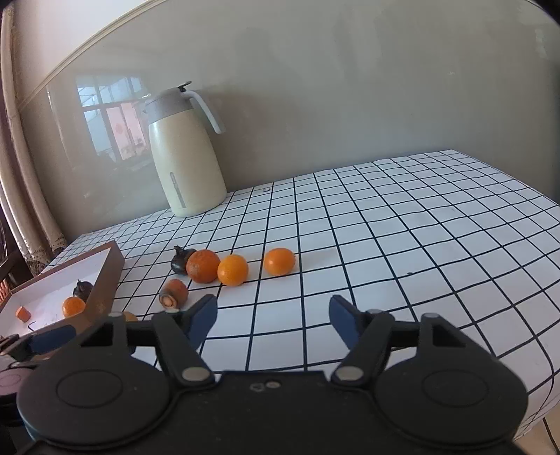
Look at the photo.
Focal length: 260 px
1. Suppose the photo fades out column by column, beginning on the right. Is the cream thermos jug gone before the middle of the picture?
no
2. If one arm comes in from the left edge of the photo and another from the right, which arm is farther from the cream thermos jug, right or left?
right
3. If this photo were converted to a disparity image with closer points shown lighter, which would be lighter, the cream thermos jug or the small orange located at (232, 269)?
the small orange
